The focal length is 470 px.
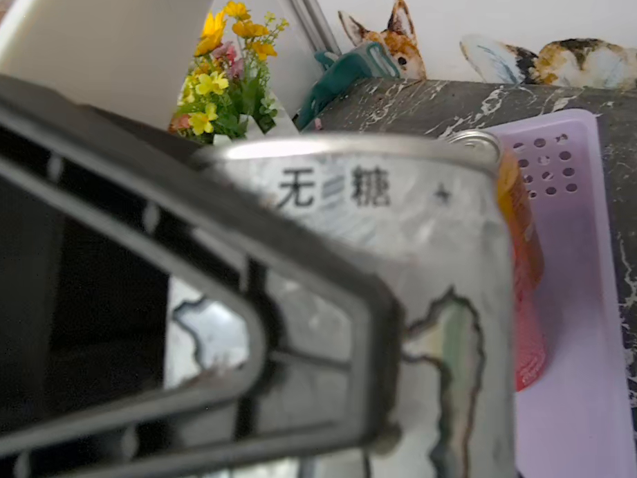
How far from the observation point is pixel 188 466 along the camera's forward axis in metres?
0.058

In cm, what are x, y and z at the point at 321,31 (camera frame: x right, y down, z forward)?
(0.6, -32.8, 76.8)

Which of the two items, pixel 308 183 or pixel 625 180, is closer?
pixel 308 183

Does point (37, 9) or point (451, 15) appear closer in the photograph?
point (37, 9)

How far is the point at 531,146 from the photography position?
0.352 metres

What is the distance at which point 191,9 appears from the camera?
10.6cm

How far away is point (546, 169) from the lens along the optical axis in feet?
1.152

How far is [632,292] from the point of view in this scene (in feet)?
1.021

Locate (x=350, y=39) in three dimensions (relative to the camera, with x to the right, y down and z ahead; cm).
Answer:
(5.3, -30.9, 75.4)

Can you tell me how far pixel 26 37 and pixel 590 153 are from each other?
343 millimetres

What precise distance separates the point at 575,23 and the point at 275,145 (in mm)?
518

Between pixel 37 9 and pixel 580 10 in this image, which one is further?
pixel 580 10

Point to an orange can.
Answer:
[521,223]

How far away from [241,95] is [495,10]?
0.309 metres

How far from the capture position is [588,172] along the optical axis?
0.326 metres

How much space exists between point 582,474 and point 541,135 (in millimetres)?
213

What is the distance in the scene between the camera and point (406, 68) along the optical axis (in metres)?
0.697

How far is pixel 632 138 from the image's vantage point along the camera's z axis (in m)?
0.394

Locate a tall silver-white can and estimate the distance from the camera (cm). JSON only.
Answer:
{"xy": [337, 236], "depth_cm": 5.9}
